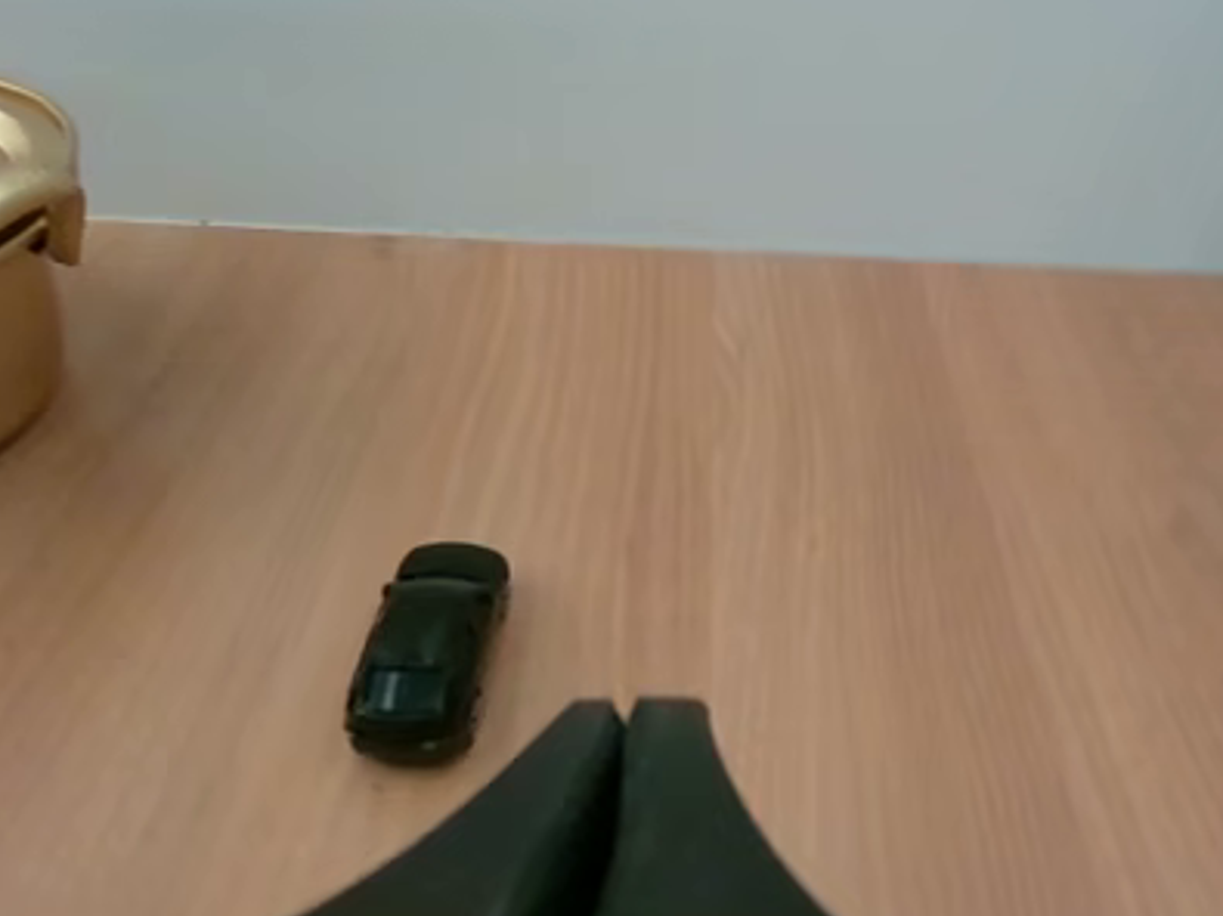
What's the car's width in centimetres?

That'd be about 2.7 cm.

